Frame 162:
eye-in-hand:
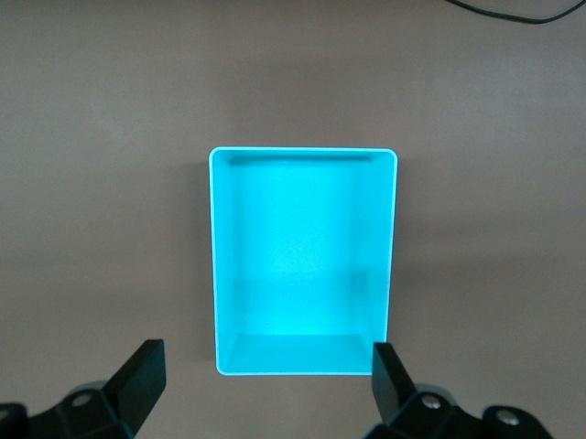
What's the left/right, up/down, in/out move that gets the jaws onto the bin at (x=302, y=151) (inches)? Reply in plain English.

Expressed in the hand's own frame, the displacement to the bin at (x=302, y=151) is 1.0 in right, 4.6 in up and 13.5 in forward.

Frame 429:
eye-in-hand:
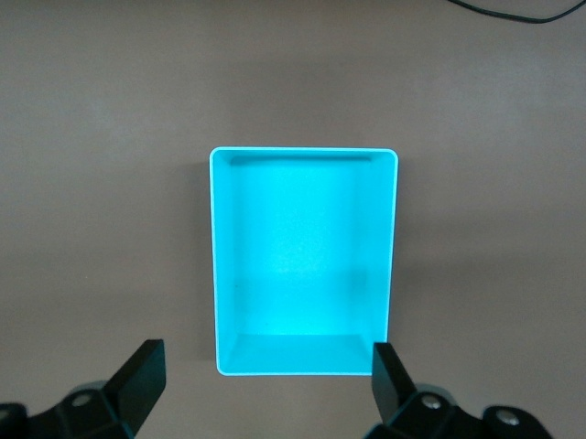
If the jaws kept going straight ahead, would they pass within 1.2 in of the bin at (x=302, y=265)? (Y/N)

N

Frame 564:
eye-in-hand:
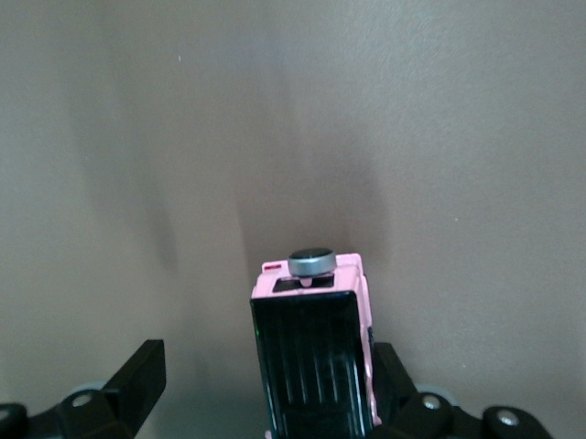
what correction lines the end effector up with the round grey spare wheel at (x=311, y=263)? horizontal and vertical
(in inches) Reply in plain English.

Aligning the claw with the round grey spare wheel at (x=311, y=263) in the end effector's frame takes 0.7 in right and 1.8 in up.

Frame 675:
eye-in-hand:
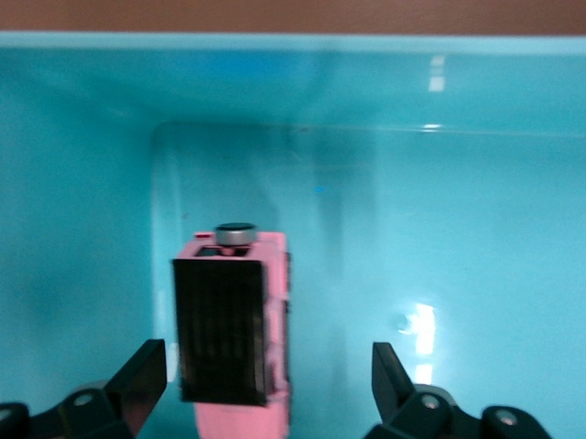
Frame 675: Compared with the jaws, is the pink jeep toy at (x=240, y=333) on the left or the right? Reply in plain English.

Horizontally, the pink jeep toy at (x=240, y=333) is offset from the gripper to the left.

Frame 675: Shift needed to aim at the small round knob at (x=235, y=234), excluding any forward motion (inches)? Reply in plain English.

To face the small round knob at (x=235, y=234) head-on, the hand should translate 0.6 in left and 2.2 in up.

